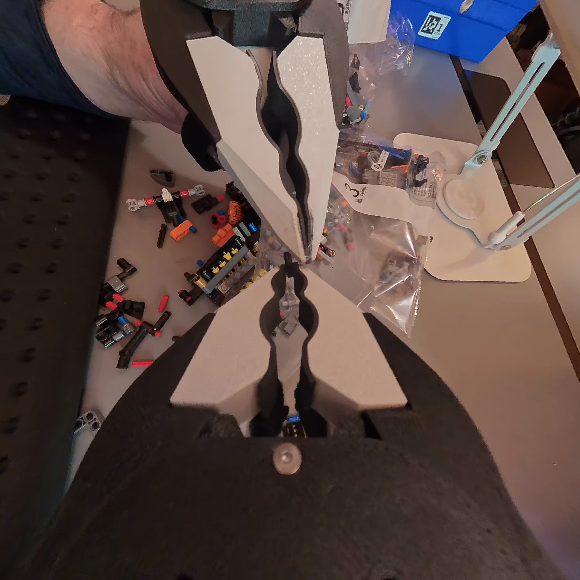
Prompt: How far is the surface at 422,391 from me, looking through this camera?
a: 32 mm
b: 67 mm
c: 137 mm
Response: b: 67 mm

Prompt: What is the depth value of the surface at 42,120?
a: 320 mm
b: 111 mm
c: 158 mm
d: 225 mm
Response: d: 225 mm

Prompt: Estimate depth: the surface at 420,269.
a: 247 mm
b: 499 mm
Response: a: 247 mm

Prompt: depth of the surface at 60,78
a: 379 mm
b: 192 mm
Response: b: 192 mm

